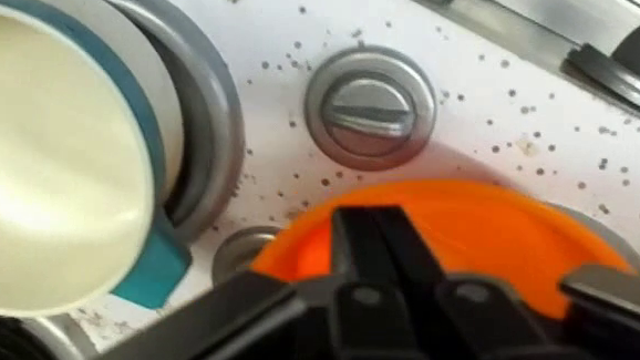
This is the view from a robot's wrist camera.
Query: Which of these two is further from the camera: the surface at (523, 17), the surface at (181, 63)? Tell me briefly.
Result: the surface at (523, 17)
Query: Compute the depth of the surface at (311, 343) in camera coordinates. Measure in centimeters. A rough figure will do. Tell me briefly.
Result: Roughly 12 centimeters.
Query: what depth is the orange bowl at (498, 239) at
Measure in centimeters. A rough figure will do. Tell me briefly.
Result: Depth: 32 centimeters.
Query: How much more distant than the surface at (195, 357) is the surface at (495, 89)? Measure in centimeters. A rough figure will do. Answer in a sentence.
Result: My estimate is 23 centimeters.
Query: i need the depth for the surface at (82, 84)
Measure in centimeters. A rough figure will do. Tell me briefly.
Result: Somewhere near 32 centimeters.
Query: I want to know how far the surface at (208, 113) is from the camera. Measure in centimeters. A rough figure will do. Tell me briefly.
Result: Depth: 34 centimeters.
